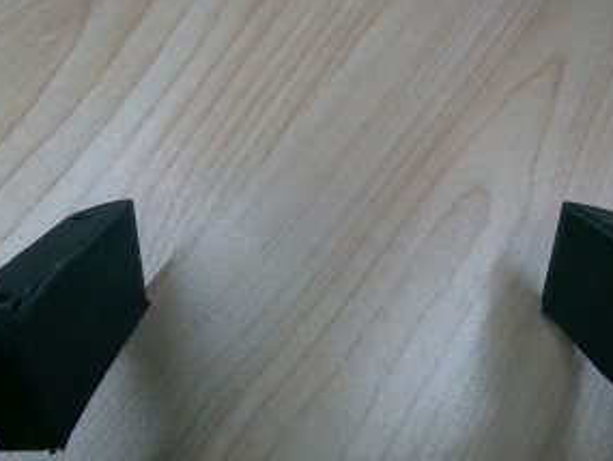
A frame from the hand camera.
(1) Find the depth of the spot at pixel (190, 354).
Solution: 9.5 cm.
(2) Determine whether the spot at pixel (125, 250) or the spot at pixel (153, 126) is closer to the camera.
Solution: The spot at pixel (125, 250).
(3) Where along the depth axis is the spot at pixel (407, 80), counting from the camera?
Solution: 12.4 cm.
(4) Is the gap between the camera and the spot at pixel (121, 143) smaller than 18 cm?
Solution: Yep.
(5) Less than 5 cm from the camera: is that where the spot at pixel (377, 451) is?
Solution: Nope.
(6) The spot at pixel (519, 270) is how far from the camera?
Solution: 10.2 cm.
